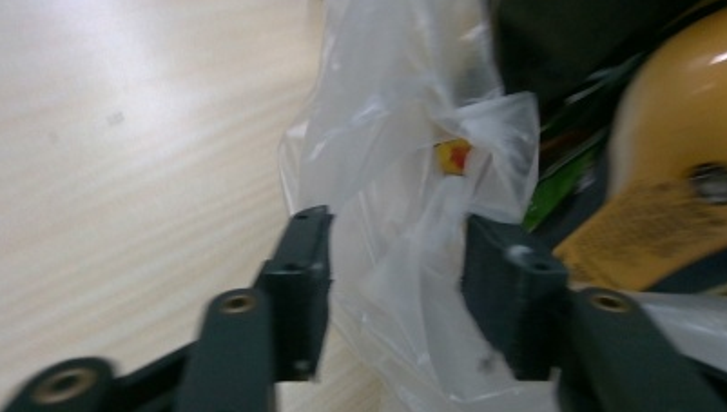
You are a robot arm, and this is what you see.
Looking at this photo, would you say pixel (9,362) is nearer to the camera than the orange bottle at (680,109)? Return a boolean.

false

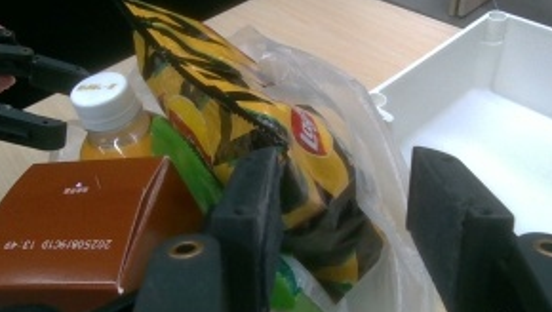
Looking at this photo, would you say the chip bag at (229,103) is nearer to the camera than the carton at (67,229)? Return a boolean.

false

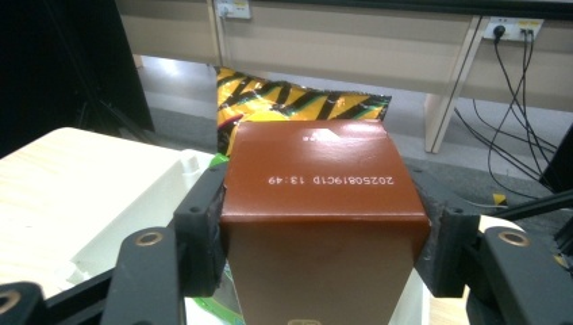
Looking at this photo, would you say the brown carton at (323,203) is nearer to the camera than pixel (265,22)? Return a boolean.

true

